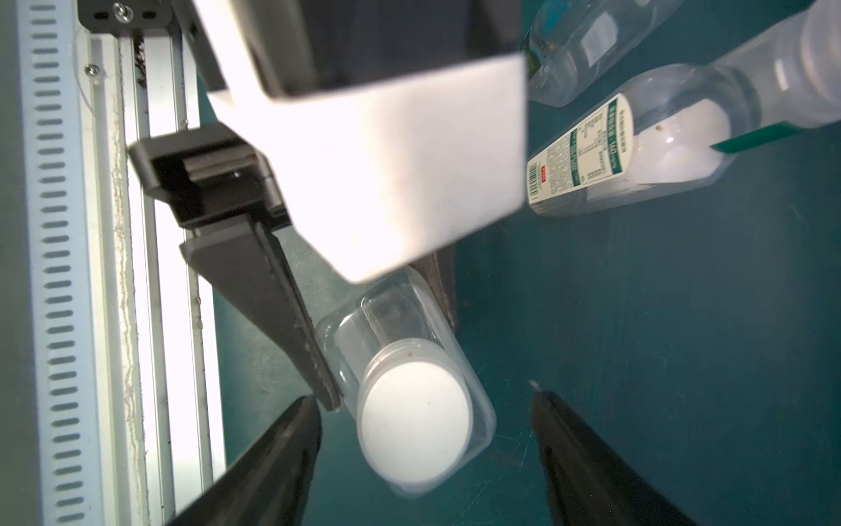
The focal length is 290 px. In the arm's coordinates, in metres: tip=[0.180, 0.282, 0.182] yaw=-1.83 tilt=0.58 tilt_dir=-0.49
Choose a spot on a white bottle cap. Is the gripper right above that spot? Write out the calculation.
White bottle cap: pixel (416, 408)
Going straight down, the gripper lands at: (423, 414)
Offset right in the image ~ -0.002 m
Offset up in the image ~ 0.001 m
Image right, in the arm's axes = (cos(yaw), sin(yaw)) = (cos(-1.83), sin(-1.83)) = (-0.256, -0.967)
Image up, in the arm's axes = (-sin(yaw), cos(yaw)) = (0.967, -0.256)
Move = offset right * image right + offset up * image up = -0.002 * (-0.256, -0.967) + 0.001 * (0.967, -0.256) = (0.001, 0.002) m
New position = tip + move = (0.180, 0.282) + (0.001, 0.002) = (0.181, 0.284) m
Length of the move = sqrt(0.001**2 + 0.002**2) = 0.002 m
Lined up (within 0.02 m)? 0.002 < 0.02, so yes
